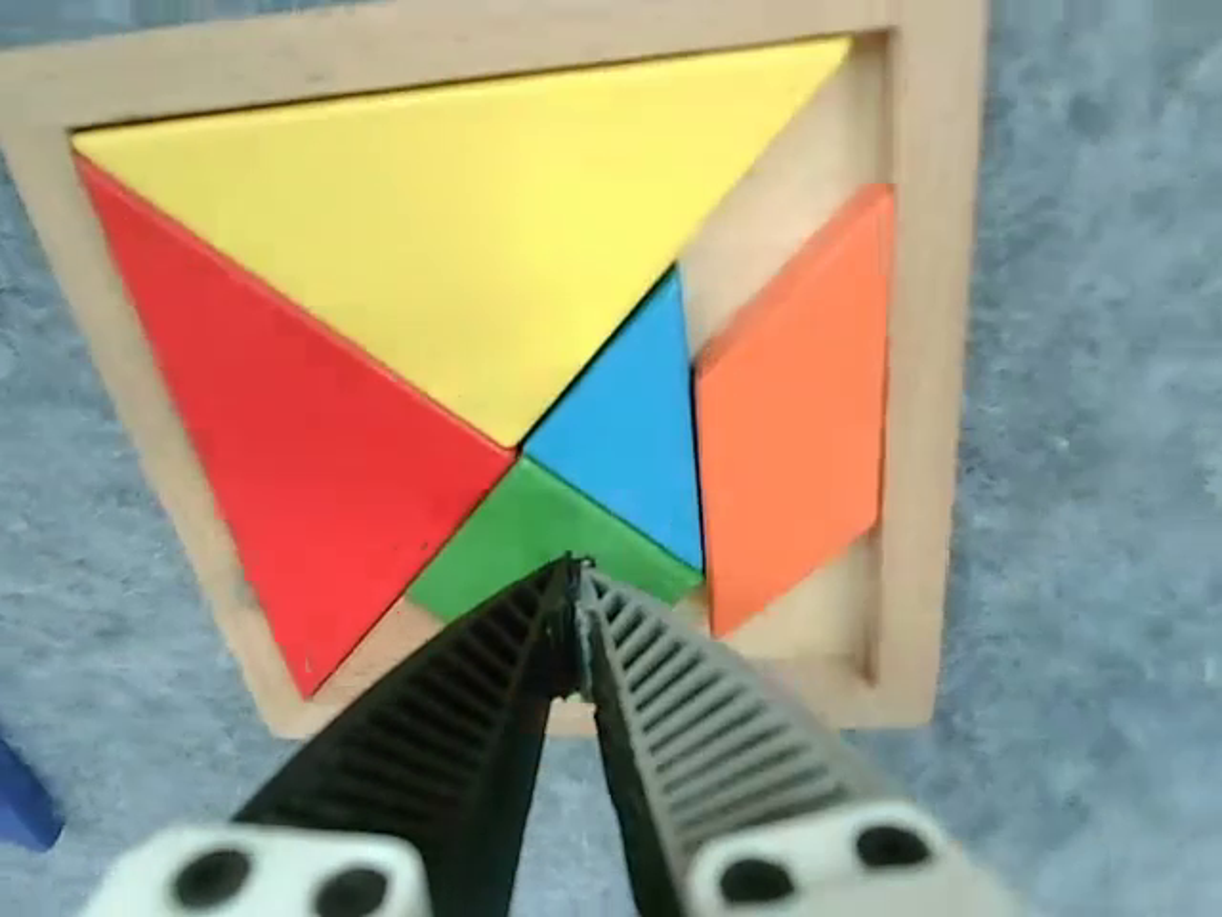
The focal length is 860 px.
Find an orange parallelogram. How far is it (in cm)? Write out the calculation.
Pixel: (791, 421)
Edges: (695, 404), (884, 412)
Span in the image = sqrt((884 - 695)**2 + (412 - 404)**2) = 189 px
Real span ~ 2.6 cm
Distance from the camera = focal length * real span / span in the image = 860 * 2.6 / 189 = 11.8 cm
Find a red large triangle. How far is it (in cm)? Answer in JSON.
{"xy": [287, 461], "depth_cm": 12.9}
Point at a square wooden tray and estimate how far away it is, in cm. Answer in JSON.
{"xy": [934, 384], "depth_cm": 11.8}
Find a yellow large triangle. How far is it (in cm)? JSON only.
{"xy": [478, 230], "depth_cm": 10.9}
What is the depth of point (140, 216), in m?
0.111
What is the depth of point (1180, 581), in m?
0.140
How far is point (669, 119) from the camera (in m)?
0.102
